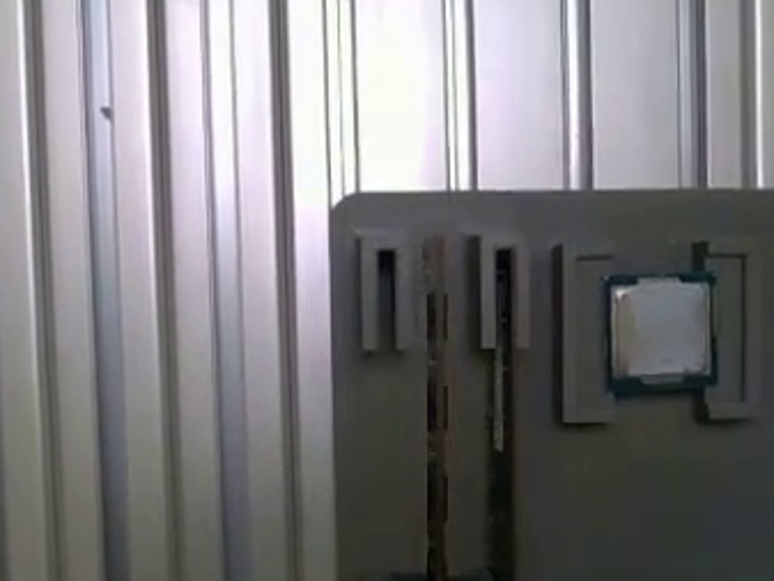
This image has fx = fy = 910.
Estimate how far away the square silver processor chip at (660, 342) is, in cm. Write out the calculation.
Actual size: about 3.5 cm
Endpoints: (658, 276), (662, 386)
Size in pixels = sqrt((662 - 658)^2 + (386 - 276)^2) = 110 px
Depth = focal length * actual size / size in pixels = 910 * 3.5 / 110 = 29.0 cm
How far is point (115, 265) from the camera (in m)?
0.294
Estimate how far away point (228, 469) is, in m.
0.299
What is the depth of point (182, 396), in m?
0.297
